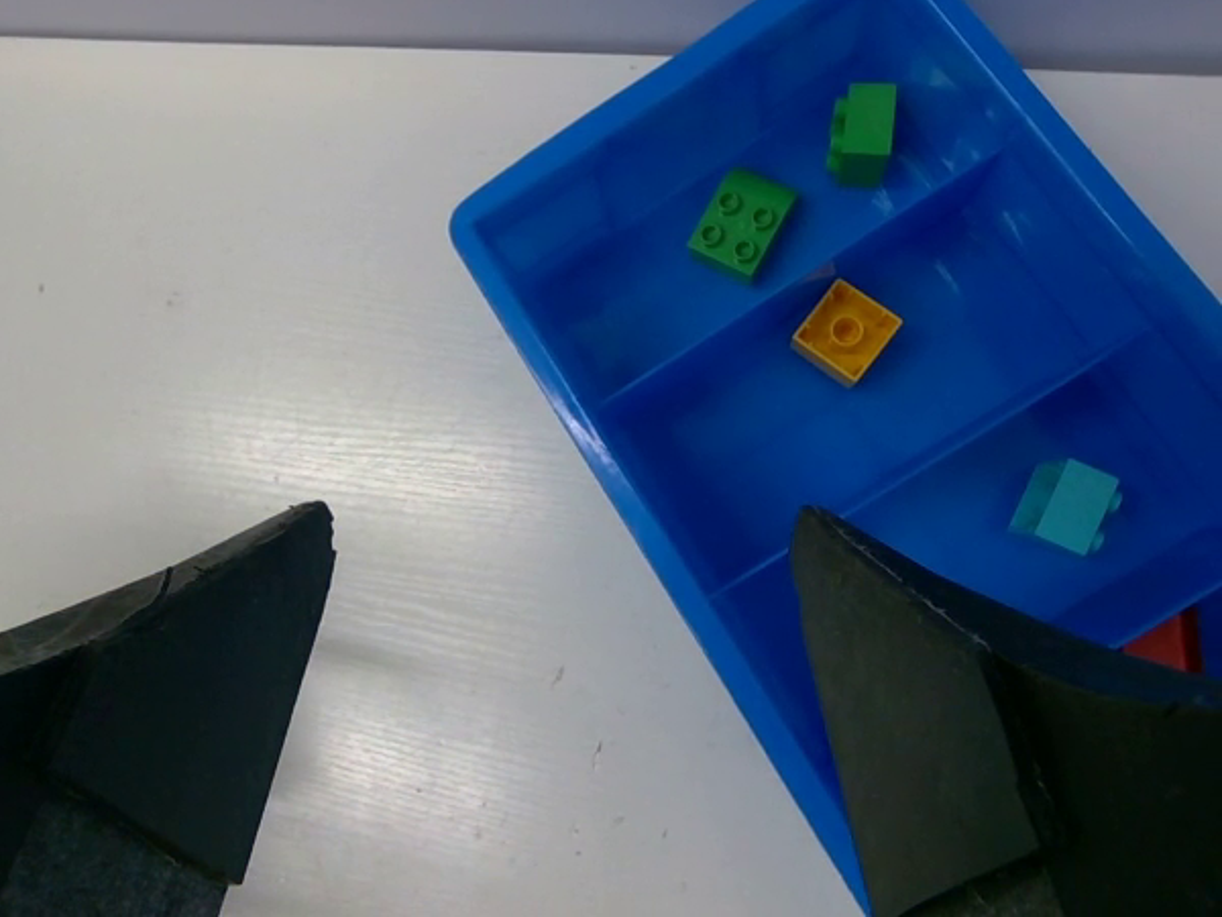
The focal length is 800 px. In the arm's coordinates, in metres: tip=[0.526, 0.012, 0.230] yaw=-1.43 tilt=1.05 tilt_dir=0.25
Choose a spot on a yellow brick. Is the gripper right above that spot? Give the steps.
Yellow brick: at (844, 335)
Where the gripper would land: (642, 537)
Error right in the picture: about 0.078 m
Error up in the picture: about 0.085 m
Picture right, in the arm's axes = (cos(yaw), sin(yaw)) = (cos(-1.43), sin(-1.43)) = (0.140, -0.990)
Picture up, in the arm's axes = (-sin(yaw), cos(yaw)) = (0.990, 0.140)
Move = error right * picture right + error up * picture up = 0.078 * (0.140, -0.990) + 0.085 * (0.990, 0.140) = (0.095, -0.065) m
New position = tip + move = (0.526, 0.012) + (0.095, -0.065) = (0.621, -0.053) m
Distance to move = sqrt(0.095^2 + (-0.065)^2) = 0.115 m
Lined up (within 0.02 m)? 0.115 >= 0.02, so no
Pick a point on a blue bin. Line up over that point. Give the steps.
Blue bin: at (1062, 337)
Where the gripper would land: (642, 537)
Error right in the picture: about 0.164 m
Error up in the picture: about 0.083 m
Picture right, in the arm's axes = (cos(yaw), sin(yaw)) = (cos(-1.43), sin(-1.43)) = (0.140, -0.990)
Picture up, in the arm's axes = (-sin(yaw), cos(yaw)) = (0.990, 0.140)
Move = error right * picture right + error up * picture up = 0.164 * (0.140, -0.990) + 0.083 * (0.990, 0.140) = (0.105, -0.151) m
New position = tip + move = (0.526, 0.012) + (0.105, -0.151) = (0.631, -0.139) m
Distance to move = sqrt(0.105^2 + (-0.151)^2) = 0.184 m
Already lined up (within 0.02 m)? 0.184 >= 0.02, so no
